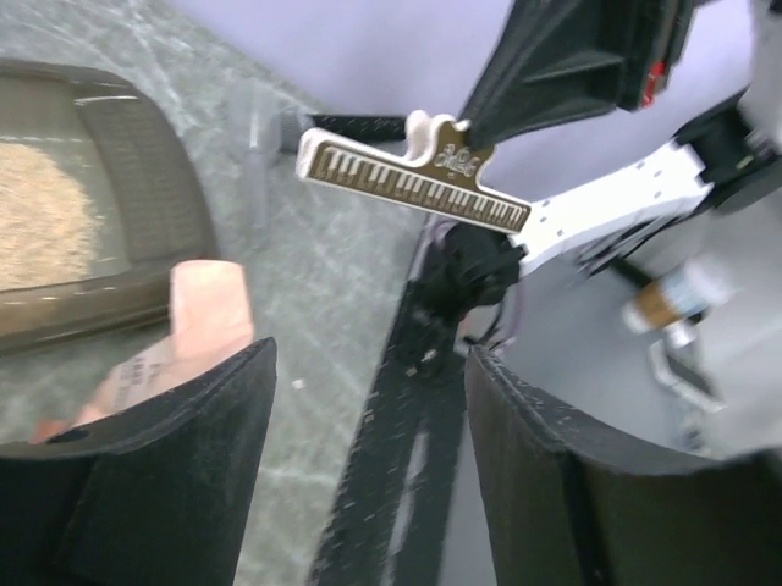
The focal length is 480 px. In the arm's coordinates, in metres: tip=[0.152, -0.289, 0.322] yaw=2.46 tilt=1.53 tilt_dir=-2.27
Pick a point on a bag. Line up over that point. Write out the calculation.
Bag: at (202, 305)
Spot straight below the gripper: (204, 527)
Error right in the picture ≈ -0.050 m
Error up in the picture ≈ 0.096 m
Picture right, in the arm's axes = (cos(yaw), sin(yaw)) = (cos(2.46), sin(2.46)) = (-0.777, 0.630)
Picture up, in the arm's axes = (-sin(yaw), cos(yaw)) = (-0.630, -0.777)
Move = error right × picture right + error up × picture up = -0.050 × (-0.777, 0.630) + 0.096 × (-0.630, -0.777) = (-0.022, -0.106) m
New position = tip + move = (0.152, -0.289) + (-0.022, -0.106) = (0.130, -0.395) m
Length of the move = √((-0.022)² + (-0.106)²) = 0.108 m
Lined up before the move (within 0.02 m)? 0.108 ≥ 0.02, so no
